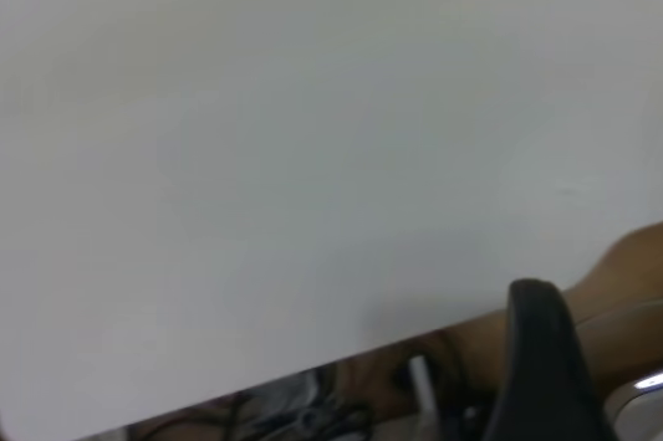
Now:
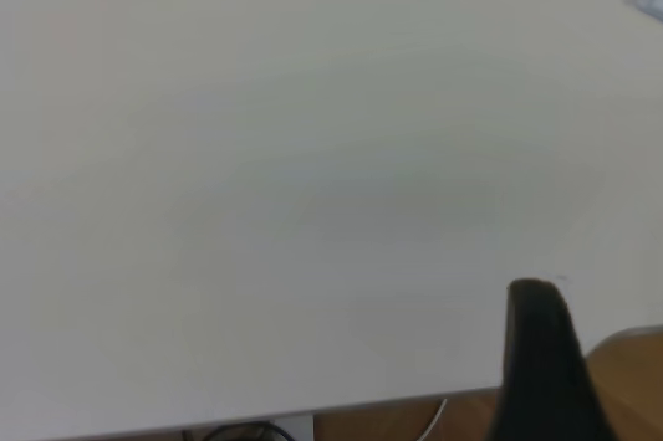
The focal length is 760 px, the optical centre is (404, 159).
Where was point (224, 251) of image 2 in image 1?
[259, 225]
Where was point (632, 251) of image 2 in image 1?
[635, 153]
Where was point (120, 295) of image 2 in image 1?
[178, 282]
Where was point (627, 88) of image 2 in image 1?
out of view
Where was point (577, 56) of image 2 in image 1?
out of view
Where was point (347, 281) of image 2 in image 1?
[377, 232]
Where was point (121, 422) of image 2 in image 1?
[213, 390]
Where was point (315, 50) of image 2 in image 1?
[292, 1]
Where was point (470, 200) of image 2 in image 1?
[476, 132]
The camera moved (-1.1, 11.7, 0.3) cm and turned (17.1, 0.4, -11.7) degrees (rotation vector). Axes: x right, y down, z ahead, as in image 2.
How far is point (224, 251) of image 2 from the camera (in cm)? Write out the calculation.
Same point in image 1: (259, 225)
Lens distortion: small
With the camera's turn undone = (259, 225) rotated by (-17.1, -0.4, 11.7) degrees = (208, 431)
Disparity in y = 431 - 251 = 180 px
Pixels from centre = 431 - 159 = 272 px
Depth = (focal length * move down - pixels from centre * move ahead) / disparity = (760 * 11.7 - 272 * 0.3) / 180 = (8892 - 81.6) / 180 = 8810.4 / 180 = 48.9 cm
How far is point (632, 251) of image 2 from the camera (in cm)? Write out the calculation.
Same point in image 1: (635, 153)
Lens distortion: small
With the camera's turn undone = (635, 153) rotated by (-17.1, -0.4, 11.7) degrees = (614, 435)
Disparity in y = 435 - 251 = 184 px
Pixels from centre = 435 - 159 = 276 px
Depth = (focal length * move down - pixels from centre * move ahead) / disparity = (760 * 11.7 - 276 * 0.3) / 184 = (8892 - 82.8) / 184 = 8809.2 / 184 = 47.9 cm
